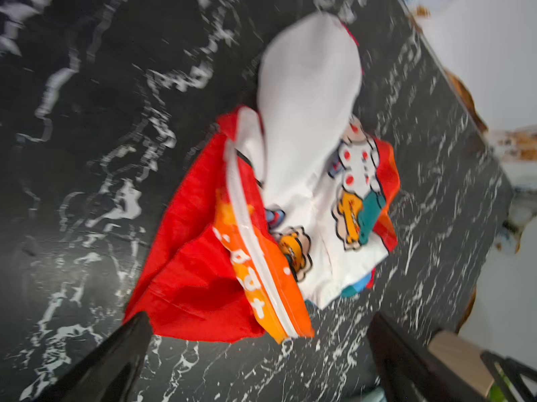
Hand frame: the white zipper at (x=233, y=180)'s up/down offset from the tool axis, in meters? Use a full sentence.
Answer:
From the hand camera's perspective, the white zipper at (x=233, y=180) is offset from the gripper centerline by 0.003 meters up.
Give the lateral move that would center the gripper on the white zipper at (x=233, y=180). [meters] Use a full sentence.
Answer:
The left-right offset of the white zipper at (x=233, y=180) with respect to the end effector is 0.027 meters to the left.
how far forward must the claw go to be level with the white zipper at (x=233, y=180)
[meters] Use a full sentence.
Answer:
Only counting the approach direction, the white zipper at (x=233, y=180) is forward of the fingertip plane by 0.139 meters.
